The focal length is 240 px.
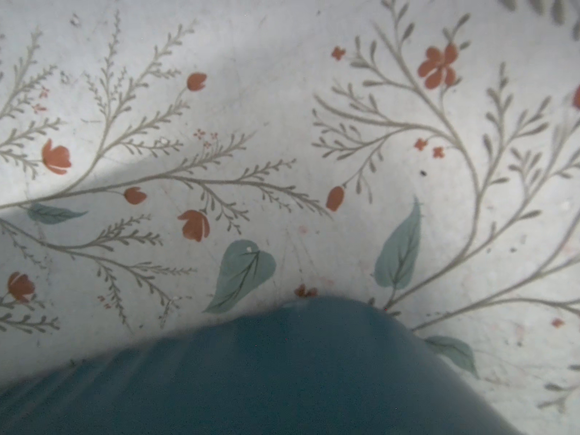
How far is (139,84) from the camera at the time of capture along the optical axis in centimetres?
8.1

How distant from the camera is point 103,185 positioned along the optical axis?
8.5 centimetres

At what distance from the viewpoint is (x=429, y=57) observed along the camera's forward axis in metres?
0.09

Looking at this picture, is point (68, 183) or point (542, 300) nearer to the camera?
point (68, 183)

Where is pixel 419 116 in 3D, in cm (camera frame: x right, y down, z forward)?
(4.4, -3.3, 9.1)

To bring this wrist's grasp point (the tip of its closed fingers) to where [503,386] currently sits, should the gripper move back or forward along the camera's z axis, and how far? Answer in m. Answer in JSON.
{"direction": "forward", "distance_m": 0.018}

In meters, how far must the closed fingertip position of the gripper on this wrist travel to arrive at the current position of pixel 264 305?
0.02

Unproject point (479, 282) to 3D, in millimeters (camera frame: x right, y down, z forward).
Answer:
(71, 23, 104)

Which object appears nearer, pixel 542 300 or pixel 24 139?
pixel 24 139

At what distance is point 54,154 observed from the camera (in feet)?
0.27

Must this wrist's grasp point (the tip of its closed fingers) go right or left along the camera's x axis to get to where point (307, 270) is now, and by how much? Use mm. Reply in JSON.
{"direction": "right", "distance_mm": 19}

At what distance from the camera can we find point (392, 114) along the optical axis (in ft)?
0.30

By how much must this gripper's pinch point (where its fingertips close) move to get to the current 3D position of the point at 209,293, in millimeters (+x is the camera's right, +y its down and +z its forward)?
(-20, -20, 0)

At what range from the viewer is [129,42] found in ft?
0.26

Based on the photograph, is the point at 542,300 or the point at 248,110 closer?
the point at 248,110

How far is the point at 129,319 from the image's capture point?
9.5 centimetres

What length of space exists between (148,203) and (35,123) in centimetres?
5.0

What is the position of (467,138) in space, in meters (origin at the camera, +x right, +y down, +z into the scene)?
(0.061, -0.026, 0.094)

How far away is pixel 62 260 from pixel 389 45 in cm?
14.5

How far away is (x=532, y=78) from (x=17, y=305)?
0.21 meters

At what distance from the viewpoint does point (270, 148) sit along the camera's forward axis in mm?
89

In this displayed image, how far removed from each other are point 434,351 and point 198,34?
143mm

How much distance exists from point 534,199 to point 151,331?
0.15 metres

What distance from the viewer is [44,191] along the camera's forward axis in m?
0.08

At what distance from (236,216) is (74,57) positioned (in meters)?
0.08
